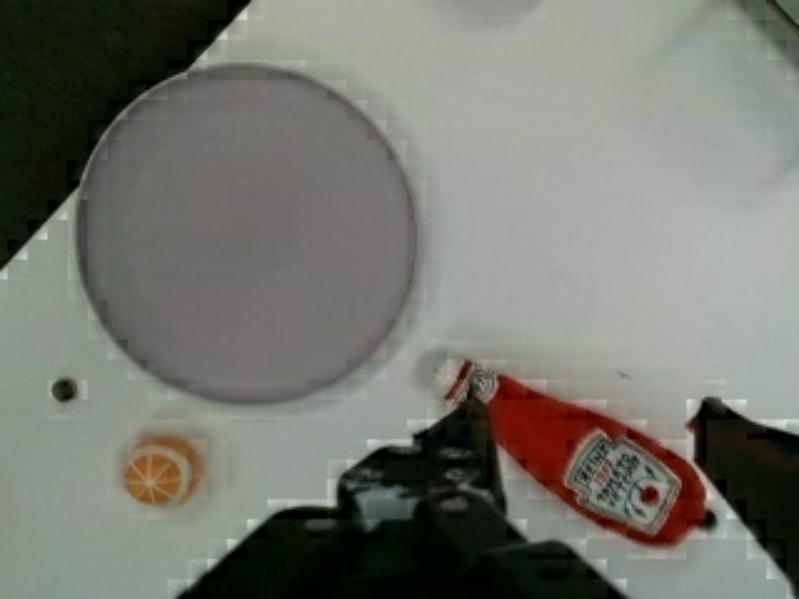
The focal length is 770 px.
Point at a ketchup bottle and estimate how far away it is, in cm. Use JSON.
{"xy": [602, 467], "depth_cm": 54.3}
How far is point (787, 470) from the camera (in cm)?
14.1
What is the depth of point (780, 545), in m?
0.144
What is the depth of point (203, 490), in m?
0.568
